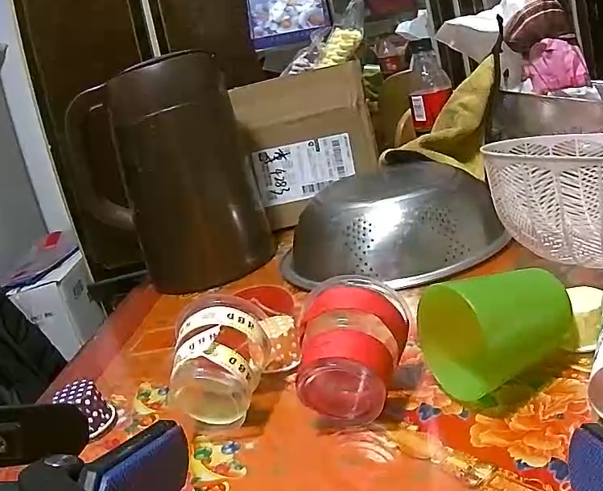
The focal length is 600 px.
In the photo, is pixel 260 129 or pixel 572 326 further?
pixel 260 129

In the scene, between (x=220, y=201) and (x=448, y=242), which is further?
(x=220, y=201)

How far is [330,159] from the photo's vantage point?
2.450 ft

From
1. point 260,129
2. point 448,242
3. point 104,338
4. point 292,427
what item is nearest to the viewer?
point 292,427

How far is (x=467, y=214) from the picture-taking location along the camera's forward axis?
0.55 m

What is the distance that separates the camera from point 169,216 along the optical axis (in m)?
0.64

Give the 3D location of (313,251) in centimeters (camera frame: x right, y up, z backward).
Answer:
(1.2, -0.6, -59.1)

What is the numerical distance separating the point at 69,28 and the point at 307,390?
1127mm

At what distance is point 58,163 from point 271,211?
2.390 ft

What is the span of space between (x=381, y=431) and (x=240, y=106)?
499 mm

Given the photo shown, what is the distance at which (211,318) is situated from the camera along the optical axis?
392 millimetres

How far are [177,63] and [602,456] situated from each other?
1.935 feet

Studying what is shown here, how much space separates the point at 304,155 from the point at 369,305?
16.42 inches

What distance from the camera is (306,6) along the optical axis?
1.08 meters

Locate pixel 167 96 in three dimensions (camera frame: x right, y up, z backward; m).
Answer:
(-0.143, 0.156, -0.606)

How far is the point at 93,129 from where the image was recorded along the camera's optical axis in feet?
2.15

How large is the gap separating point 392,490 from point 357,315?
0.11m

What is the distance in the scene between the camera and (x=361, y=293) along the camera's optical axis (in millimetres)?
367

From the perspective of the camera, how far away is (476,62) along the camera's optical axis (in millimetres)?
735

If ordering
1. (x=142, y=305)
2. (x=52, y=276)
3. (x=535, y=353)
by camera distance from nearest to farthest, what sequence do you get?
1. (x=535, y=353)
2. (x=142, y=305)
3. (x=52, y=276)

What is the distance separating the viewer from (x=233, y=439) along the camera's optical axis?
37.1 cm

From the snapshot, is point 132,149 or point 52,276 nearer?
point 132,149

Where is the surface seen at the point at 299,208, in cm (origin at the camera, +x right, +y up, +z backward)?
(-0.4, 4.8, -77.0)
